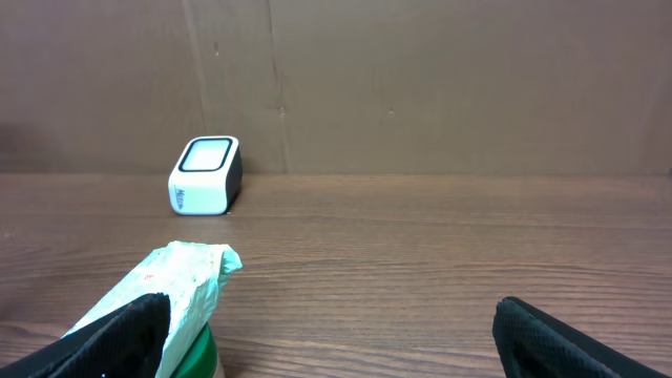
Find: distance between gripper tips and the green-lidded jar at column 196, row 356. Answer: 14.9 cm in a straight line.
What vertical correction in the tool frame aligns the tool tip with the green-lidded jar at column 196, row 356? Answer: Move 10.4 cm down.
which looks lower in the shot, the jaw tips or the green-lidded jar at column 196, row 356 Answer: The green-lidded jar at column 196, row 356 is lower in the shot.
